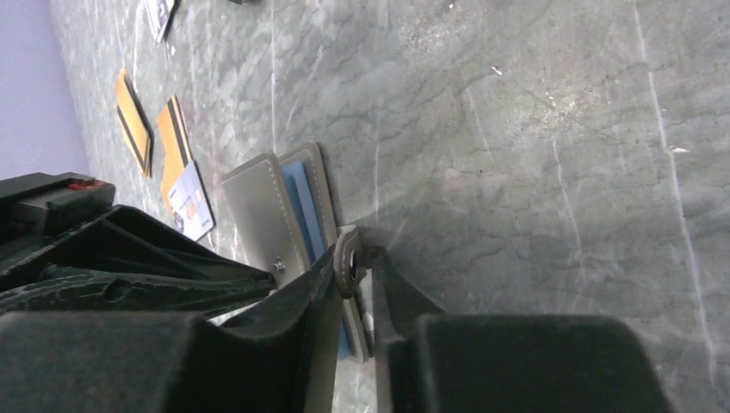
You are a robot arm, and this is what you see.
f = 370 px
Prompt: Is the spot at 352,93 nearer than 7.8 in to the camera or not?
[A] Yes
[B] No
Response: A

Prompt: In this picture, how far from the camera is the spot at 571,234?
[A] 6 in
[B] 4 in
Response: B

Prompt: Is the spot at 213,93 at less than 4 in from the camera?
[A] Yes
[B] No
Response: B

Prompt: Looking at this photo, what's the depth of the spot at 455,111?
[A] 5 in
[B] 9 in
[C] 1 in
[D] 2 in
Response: A

